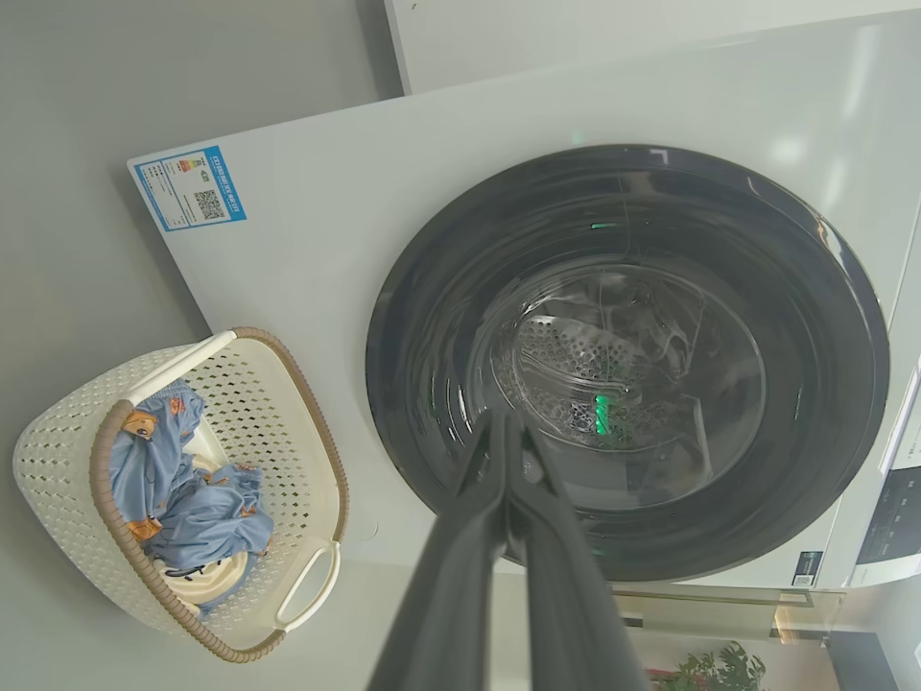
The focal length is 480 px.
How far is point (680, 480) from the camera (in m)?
0.543
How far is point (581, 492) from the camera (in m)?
0.579
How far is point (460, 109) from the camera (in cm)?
38.3
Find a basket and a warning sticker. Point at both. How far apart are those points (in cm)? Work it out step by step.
Basket: at (262, 428), depth ≈ 56.2 cm
Warning sticker: at (185, 180), depth ≈ 45.2 cm
Difference across the image ≈ 25.7 cm
Depth difference = 56.2 - 45.2 = 11.0 cm
Distance = √(difference across the image² + depth difference²) = √(25.7² + 11.0²) = 28.0 cm
